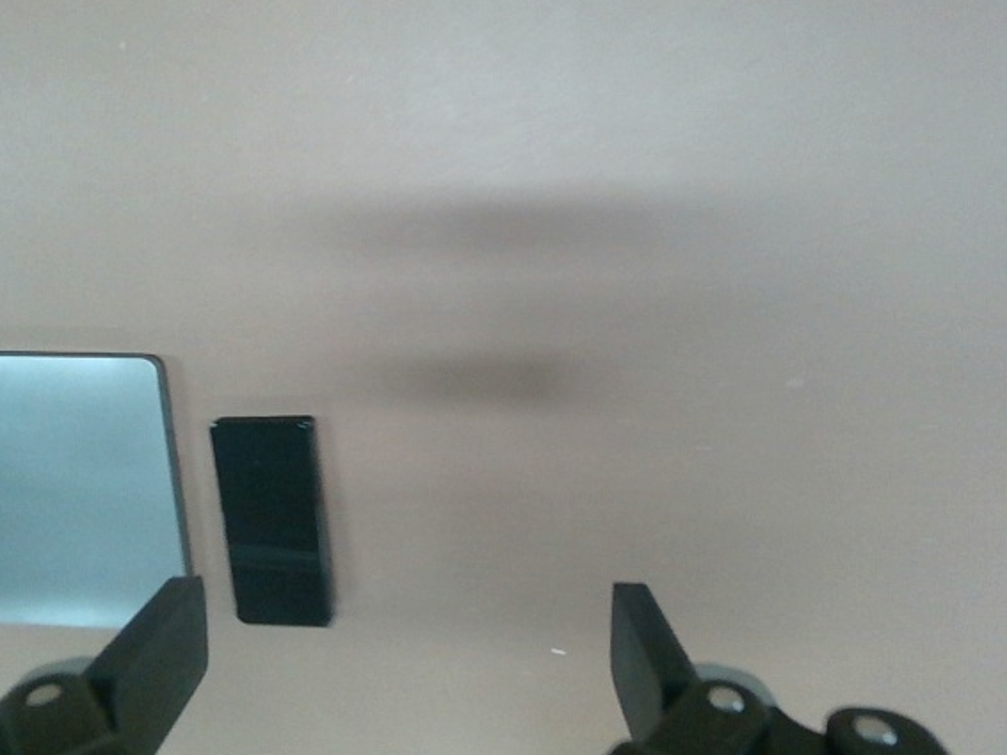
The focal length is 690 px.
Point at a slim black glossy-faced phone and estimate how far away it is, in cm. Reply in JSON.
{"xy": [269, 478], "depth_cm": 46.9}
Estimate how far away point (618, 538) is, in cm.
46.9
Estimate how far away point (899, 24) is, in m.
0.372
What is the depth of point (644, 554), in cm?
47.1
